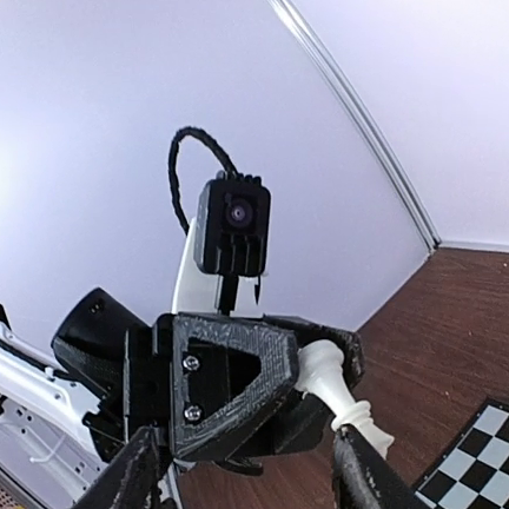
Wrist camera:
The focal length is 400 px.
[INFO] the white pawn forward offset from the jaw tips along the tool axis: 20 millimetres
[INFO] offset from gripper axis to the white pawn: 22 millimetres to the right and 4 millimetres up
